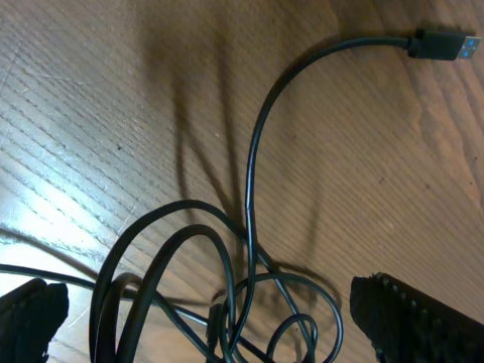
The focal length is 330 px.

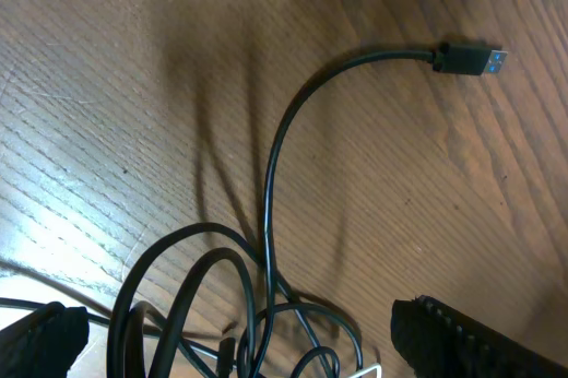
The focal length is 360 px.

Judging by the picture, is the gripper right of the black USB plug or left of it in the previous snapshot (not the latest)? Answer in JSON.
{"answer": "left"}

